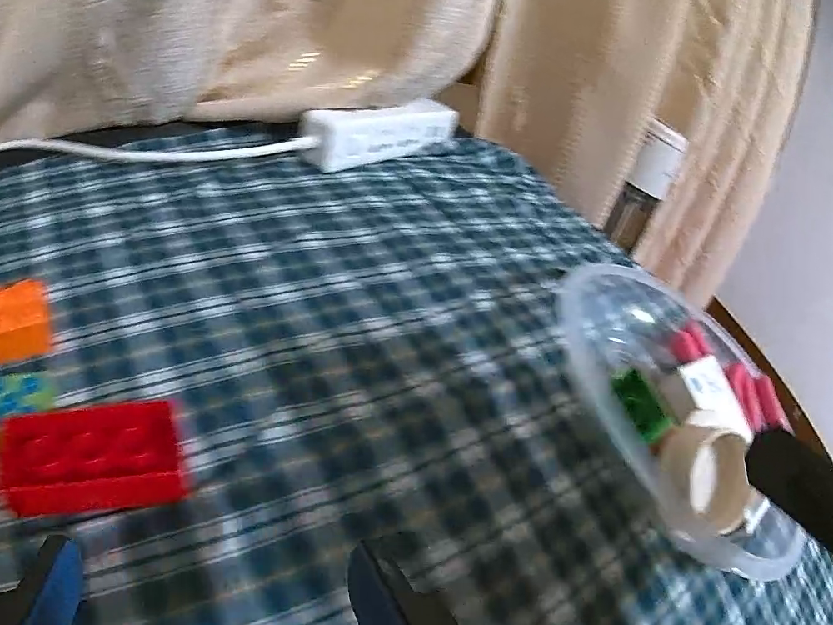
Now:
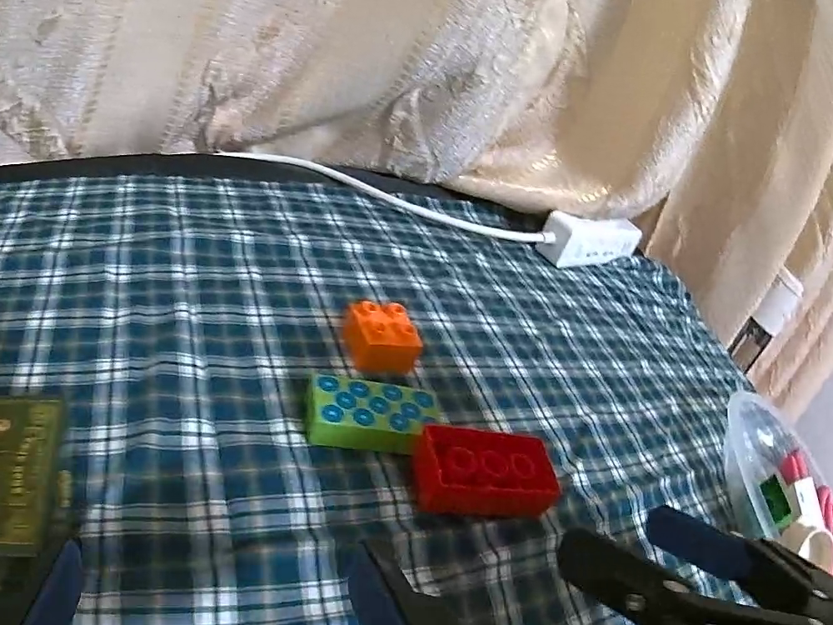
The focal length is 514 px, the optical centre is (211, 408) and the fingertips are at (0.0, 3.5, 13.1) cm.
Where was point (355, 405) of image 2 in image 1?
out of view
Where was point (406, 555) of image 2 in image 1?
out of view
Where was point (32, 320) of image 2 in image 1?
out of view
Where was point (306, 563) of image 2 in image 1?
out of view
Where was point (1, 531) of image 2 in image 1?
out of view
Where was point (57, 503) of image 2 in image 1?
out of view
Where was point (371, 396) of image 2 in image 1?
out of view
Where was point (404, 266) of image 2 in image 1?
[97, 225]
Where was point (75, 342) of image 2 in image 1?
out of view
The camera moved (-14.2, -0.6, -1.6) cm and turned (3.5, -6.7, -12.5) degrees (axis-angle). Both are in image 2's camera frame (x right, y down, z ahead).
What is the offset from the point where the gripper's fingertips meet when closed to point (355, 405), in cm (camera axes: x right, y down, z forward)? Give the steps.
Same point in image 1: out of view, so can't triangulate
Estimated depth ≈ 21.1 cm
Right of the camera ≈ 6.1 cm
Down from the camera ≈ -0.1 cm
From the fingertips = (right, down, depth) - fingertips = (6.1, -0.1, 21.1) - (0.0, 3.5, 13.1) = (6.1, -3.6, 8.0) cm
Would closing now pinch that exact spot? no
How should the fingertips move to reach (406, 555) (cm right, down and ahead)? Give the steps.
Same point in image 1: out of view, so can't triangulate
Estimated depth ≈ 17.9 cm
Right of the camera ≈ 7.4 cm
Down from the camera ≈ 5.5 cm
From the fingertips = (right, down, depth) - fingertips = (7.4, 5.5, 17.9) - (0.0, 3.5, 13.1) = (7.4, 2.0, 4.8) cm
Would closing now pinch that exact spot? no
